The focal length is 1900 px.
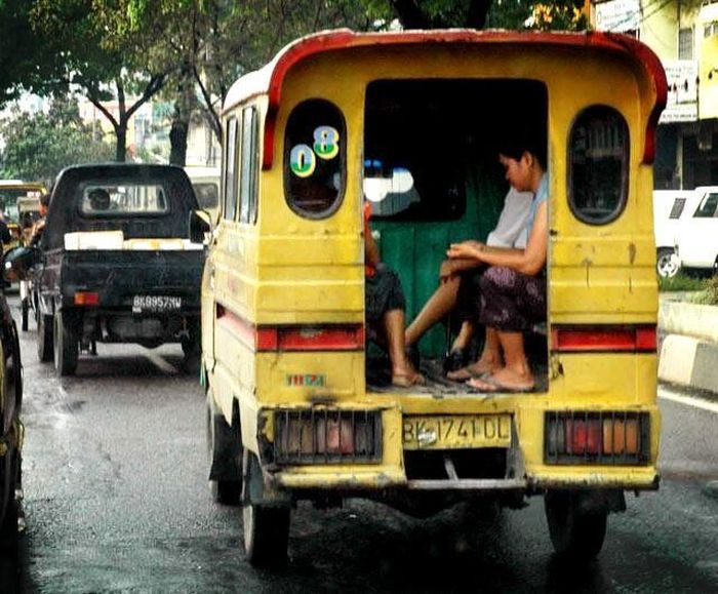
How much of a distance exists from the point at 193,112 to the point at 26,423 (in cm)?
3965

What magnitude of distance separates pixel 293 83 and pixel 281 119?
0.15 meters

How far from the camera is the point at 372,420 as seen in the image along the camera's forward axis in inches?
292

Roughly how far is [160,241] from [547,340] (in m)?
10.3

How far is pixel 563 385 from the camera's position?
751 cm

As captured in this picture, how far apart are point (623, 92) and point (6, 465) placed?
2924 millimetres

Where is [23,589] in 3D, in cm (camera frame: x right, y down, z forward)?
(-136, 119, 771)

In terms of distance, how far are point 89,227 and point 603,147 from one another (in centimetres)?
1140

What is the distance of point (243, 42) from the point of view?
124 feet

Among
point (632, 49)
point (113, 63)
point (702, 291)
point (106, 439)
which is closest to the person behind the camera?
point (632, 49)

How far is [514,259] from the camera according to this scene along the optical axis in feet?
25.7

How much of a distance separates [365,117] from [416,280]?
867mm

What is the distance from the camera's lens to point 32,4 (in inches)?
1745

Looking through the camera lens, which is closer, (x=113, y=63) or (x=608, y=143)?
(x=608, y=143)

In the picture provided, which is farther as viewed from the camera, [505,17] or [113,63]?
[113,63]

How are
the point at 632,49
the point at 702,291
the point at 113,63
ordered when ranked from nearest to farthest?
the point at 632,49 → the point at 702,291 → the point at 113,63

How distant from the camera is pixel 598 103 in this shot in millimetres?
7543

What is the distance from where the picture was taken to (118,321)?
55.6 feet

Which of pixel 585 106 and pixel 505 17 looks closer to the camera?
pixel 585 106

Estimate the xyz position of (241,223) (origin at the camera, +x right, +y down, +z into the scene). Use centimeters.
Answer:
(-51, -32, 819)

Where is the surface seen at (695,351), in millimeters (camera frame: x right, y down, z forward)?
(2810, 453, 15828)

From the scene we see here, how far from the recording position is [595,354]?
7488 millimetres

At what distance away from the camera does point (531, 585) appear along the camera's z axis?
7.81 meters
